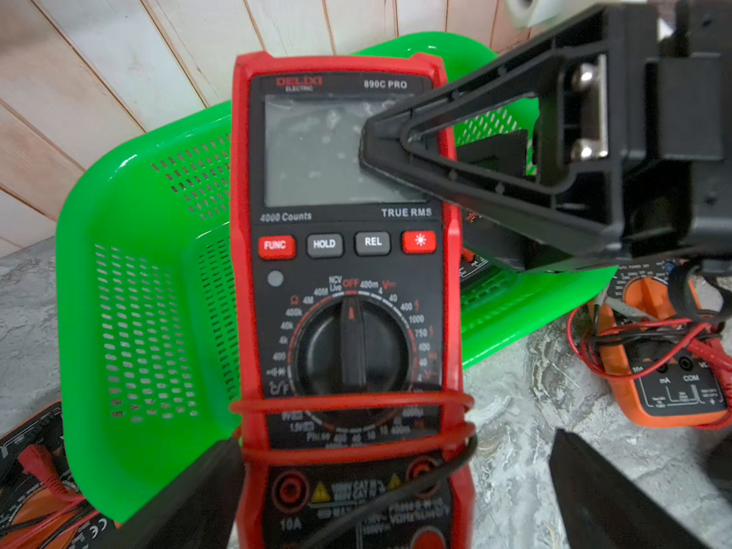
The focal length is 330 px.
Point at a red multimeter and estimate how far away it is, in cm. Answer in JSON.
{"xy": [351, 407], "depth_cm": 9.6}
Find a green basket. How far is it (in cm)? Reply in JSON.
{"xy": [148, 337], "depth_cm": 25.7}
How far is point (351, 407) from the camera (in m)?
0.096
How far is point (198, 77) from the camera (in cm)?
31.7
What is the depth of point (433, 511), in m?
0.101
